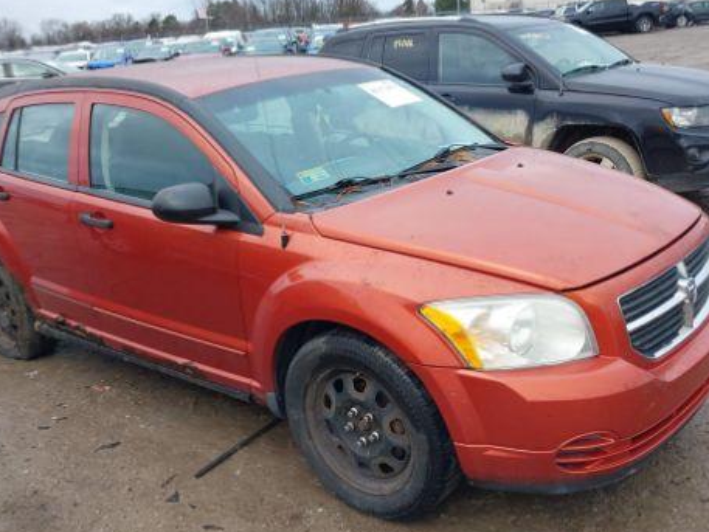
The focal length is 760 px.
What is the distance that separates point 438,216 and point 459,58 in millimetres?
4678

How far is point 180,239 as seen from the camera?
3334 millimetres

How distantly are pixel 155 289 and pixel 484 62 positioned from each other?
14.9 ft

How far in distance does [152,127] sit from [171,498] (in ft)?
5.43

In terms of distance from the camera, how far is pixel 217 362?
3.45 meters

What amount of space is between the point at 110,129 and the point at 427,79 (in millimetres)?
4270

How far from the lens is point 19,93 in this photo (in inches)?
175

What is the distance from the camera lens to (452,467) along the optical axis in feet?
9.05

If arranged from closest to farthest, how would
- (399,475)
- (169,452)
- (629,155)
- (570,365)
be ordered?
(570,365)
(399,475)
(169,452)
(629,155)

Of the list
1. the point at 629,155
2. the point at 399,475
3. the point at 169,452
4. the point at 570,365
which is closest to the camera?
the point at 570,365

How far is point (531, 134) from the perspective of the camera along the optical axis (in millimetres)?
6756

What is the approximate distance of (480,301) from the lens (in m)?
2.55

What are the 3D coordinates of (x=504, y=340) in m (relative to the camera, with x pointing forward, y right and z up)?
(2.51, 0.50, -0.25)

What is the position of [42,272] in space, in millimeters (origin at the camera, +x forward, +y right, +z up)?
(4227, -1718, -35)

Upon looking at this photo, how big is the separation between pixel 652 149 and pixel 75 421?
4.78 meters

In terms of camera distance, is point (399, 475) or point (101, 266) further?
point (101, 266)

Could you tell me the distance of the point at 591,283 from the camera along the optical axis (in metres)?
2.53

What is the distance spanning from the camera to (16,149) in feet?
14.3

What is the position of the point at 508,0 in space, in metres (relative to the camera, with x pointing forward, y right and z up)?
(71.99, 14.40, 24.86)

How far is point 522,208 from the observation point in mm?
2991

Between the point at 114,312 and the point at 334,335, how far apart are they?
59.2 inches

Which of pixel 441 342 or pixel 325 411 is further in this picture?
pixel 325 411

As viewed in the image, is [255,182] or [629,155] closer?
[255,182]
